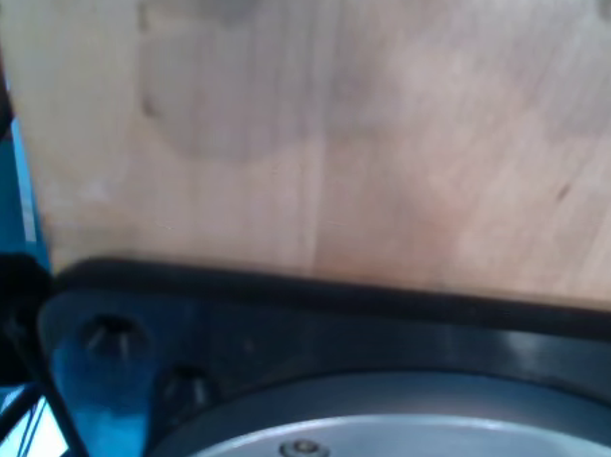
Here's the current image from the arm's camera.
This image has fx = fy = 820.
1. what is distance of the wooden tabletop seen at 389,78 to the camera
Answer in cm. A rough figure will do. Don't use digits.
eleven centimetres
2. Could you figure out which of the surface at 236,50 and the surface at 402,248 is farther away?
the surface at 402,248
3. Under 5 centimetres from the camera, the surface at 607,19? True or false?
false
